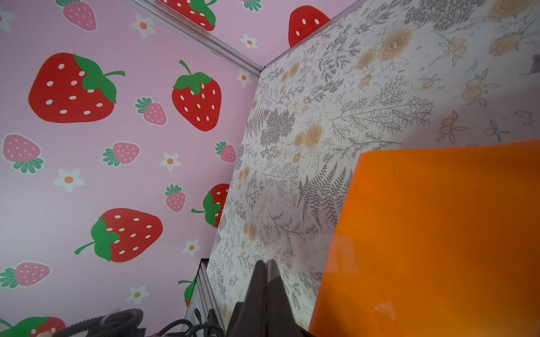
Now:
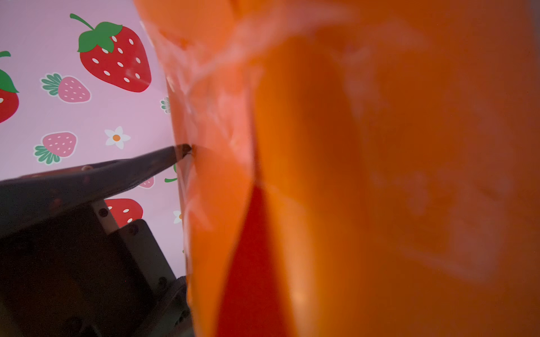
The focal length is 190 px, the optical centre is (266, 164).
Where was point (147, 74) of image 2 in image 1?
[215, 120]
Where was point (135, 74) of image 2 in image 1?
[206, 117]
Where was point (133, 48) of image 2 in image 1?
[213, 97]
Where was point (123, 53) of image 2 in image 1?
[204, 98]
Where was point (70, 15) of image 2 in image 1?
[180, 61]
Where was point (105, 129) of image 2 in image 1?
[165, 151]
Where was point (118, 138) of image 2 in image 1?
[171, 162]
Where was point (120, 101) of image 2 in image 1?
[186, 133]
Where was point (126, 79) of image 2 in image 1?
[198, 118]
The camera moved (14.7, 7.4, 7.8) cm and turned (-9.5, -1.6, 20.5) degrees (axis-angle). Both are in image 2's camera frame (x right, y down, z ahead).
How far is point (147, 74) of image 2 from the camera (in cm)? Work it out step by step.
In image 1: (215, 120)
Lens distortion: small, but non-square pixels can throw off triangulation
Depth ≈ 60.5 cm
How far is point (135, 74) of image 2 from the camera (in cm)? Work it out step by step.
In image 1: (206, 117)
Lens distortion: small, but non-square pixels can throw off triangulation
Depth ≈ 59.1 cm
